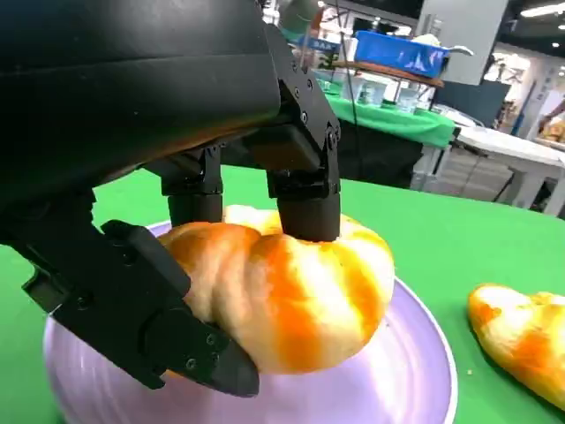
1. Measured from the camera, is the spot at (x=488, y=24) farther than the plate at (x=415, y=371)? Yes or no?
Yes
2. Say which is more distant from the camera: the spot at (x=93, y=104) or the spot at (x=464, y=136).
The spot at (x=464, y=136)
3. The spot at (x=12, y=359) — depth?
About 5.8 inches
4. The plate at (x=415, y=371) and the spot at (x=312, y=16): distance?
About 56.3 inches
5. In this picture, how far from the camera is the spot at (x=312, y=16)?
About 52.4 inches
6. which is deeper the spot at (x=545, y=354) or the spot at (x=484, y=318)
The spot at (x=484, y=318)
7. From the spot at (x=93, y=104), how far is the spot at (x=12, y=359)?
About 5.9 inches
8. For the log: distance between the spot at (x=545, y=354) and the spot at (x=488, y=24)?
About 45.5 inches
